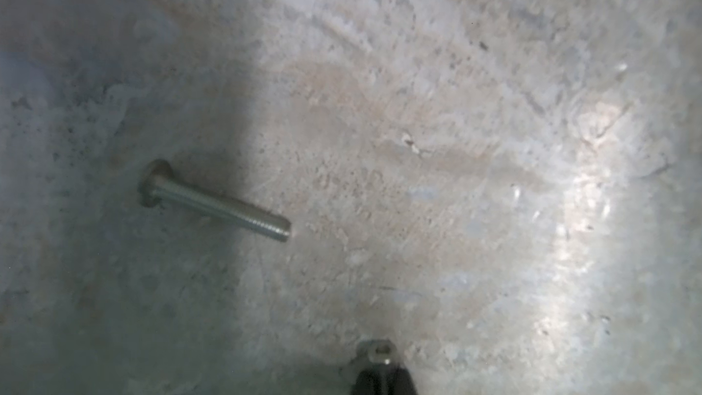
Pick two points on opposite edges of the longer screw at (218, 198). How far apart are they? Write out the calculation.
Physical size ≈ 3.5 cm
Opposite edges: (141, 179), (269, 212)
Apparent size = √((269 − 141)² + (212 − 179)²) = 132 px
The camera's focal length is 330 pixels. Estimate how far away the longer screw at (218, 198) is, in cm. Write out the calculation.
Depth = focal length × physical size ÷ apparent size = 330 × 3.5 ÷ 132 = 8.8 cm
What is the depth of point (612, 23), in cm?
7.7
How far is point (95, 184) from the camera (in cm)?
9.1
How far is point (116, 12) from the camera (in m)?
0.082
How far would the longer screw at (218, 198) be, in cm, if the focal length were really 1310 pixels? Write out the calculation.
Depth = focal length × physical size ÷ apparent size = 1310 × 3.5 ÷ 132 = 34.7 cm
